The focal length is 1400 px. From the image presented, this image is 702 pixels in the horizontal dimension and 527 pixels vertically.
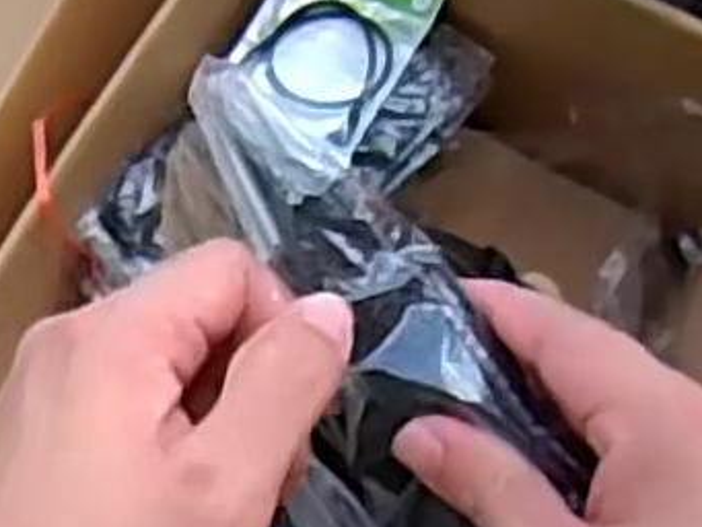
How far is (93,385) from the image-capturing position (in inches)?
11.78

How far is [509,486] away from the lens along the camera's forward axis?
1.103ft

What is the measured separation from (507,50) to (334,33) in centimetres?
14.6

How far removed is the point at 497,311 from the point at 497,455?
0.036m

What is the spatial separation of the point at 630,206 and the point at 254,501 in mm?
901

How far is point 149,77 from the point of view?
0.927 m

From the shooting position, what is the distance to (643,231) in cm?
115.0

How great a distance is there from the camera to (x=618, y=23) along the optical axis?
0.984 meters

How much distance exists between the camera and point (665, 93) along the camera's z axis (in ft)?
3.319

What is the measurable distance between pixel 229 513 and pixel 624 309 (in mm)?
806

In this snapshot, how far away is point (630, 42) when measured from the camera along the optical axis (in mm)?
990

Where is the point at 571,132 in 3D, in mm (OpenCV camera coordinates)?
(174, -104, 1111)

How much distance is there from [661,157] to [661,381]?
30.24 inches

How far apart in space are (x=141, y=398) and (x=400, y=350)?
0.084 m

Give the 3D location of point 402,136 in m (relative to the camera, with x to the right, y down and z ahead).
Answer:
(0.038, -0.093, 1.029)

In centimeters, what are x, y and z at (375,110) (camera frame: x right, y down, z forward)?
(1.8, -11.2, 101.7)

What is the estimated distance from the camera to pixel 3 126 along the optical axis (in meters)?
0.878

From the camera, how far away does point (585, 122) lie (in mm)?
1099
